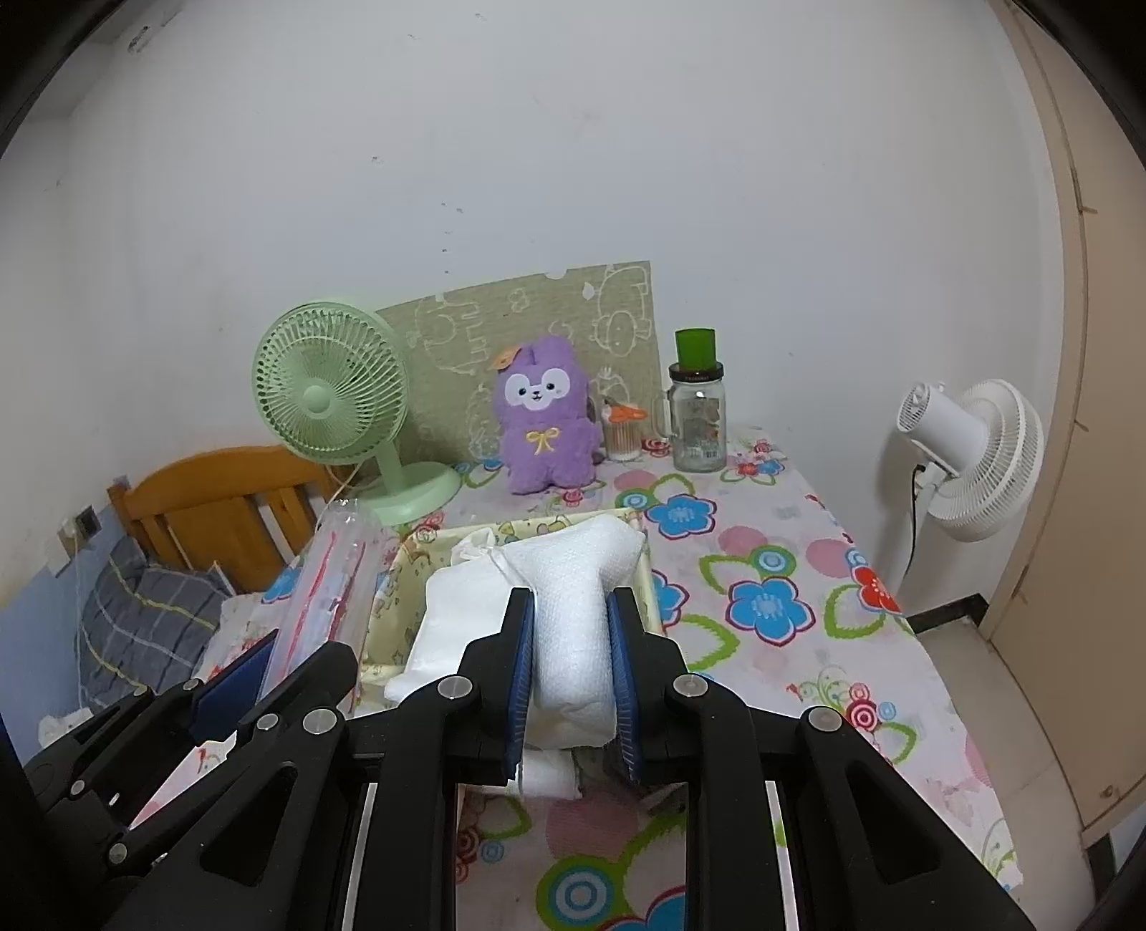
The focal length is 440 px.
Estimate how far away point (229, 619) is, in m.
0.606
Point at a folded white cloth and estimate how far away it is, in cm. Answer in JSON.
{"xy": [574, 616], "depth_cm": 11.5}
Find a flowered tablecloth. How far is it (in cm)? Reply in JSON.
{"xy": [773, 601], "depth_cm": 36.2}
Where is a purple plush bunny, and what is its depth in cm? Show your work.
Position in the image: (543, 415)
Edge pixels: (498, 422), (587, 408)
Apparent size = √((587 − 498)² + (422 − 408)²) = 90 px
Actual size ≈ 12.7 cm
Distance from the camera = focal length × actual size ÷ apparent size = 440 × 12.7 ÷ 90 = 62.1 cm
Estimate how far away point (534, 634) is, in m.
0.115
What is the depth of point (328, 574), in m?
0.148
